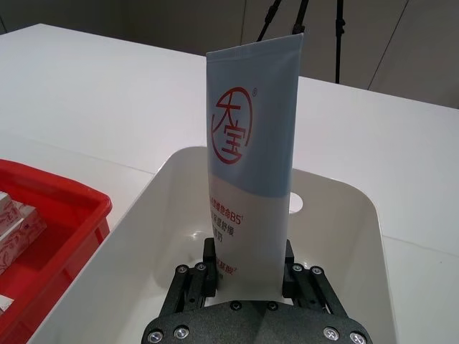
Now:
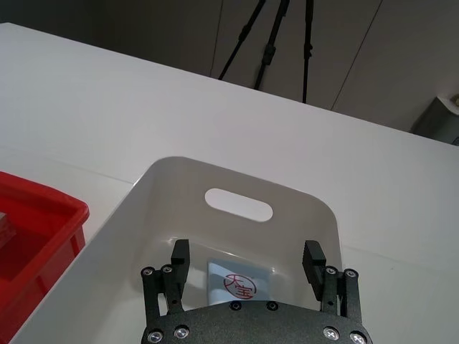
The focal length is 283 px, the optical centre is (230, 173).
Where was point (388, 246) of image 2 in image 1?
[434, 237]
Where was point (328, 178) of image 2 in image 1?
[364, 163]
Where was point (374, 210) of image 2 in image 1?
[417, 197]
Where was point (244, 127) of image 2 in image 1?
hidden
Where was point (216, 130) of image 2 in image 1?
hidden
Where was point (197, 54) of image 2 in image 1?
[223, 39]
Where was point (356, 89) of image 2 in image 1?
[394, 66]
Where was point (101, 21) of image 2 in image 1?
[127, 14]
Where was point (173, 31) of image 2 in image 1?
[198, 18]
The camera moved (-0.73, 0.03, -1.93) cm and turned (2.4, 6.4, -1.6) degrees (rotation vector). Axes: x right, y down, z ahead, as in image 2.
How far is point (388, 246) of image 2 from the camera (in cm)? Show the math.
In image 1: (434, 237)
Lens distortion: small
Corrected for the turn = (434, 237) rotated by (-2.4, -6.4, 1.6) degrees = (389, 250)
Disparity in y = 250 - 246 = 4 px, too small to triangulate
Depth ≈ 44.5 cm
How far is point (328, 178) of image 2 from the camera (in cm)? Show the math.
In image 1: (364, 163)
Lens distortion: small
Corrected for the turn = (364, 163) rotated by (-2.4, -6.4, 1.6) degrees = (327, 178)
Disparity in x = 327 - 328 = -1 px, too small to triangulate
Depth ≈ 54.5 cm
